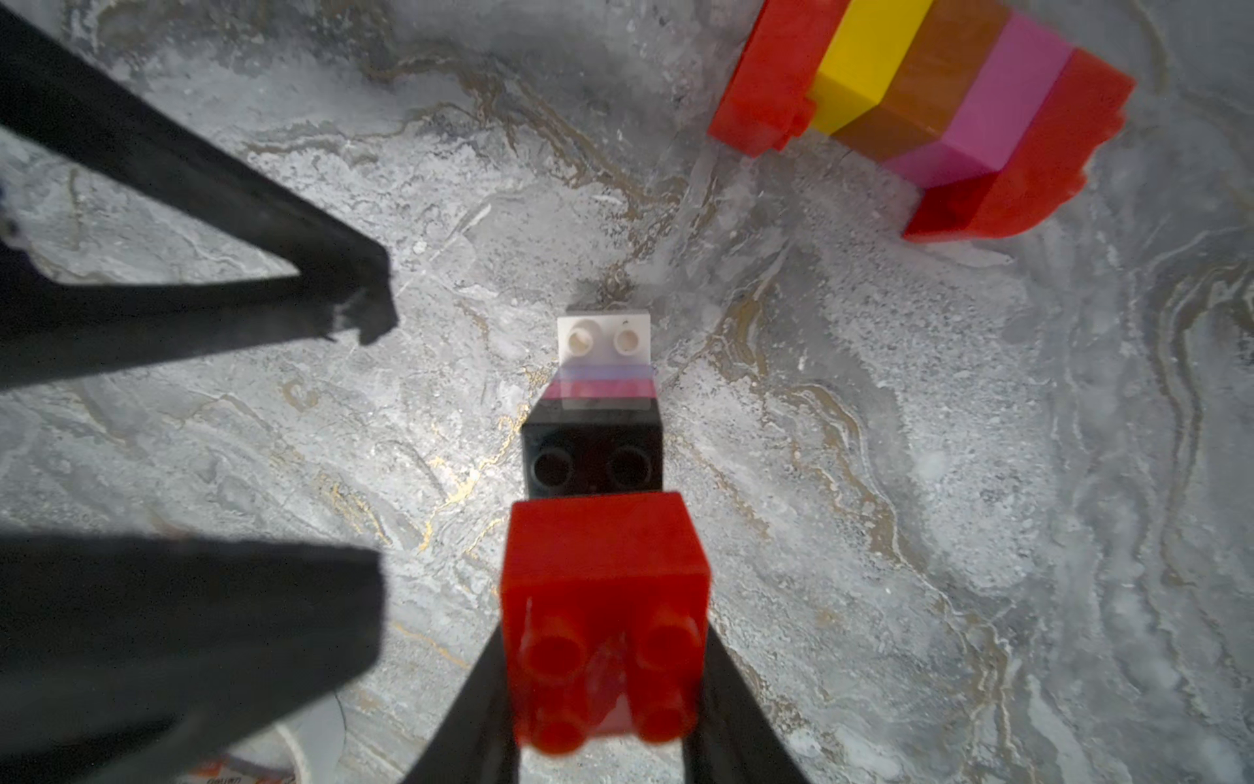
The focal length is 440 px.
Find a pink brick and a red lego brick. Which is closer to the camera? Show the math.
Pink brick: at (1029, 55), depth ≈ 11.6 cm
Red lego brick: at (607, 567), depth ≈ 7.2 cm
Comparison: 7.2 < 11.6
Closer: red lego brick
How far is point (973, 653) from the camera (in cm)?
19.2
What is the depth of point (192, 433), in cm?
18.4
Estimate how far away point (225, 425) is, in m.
0.183
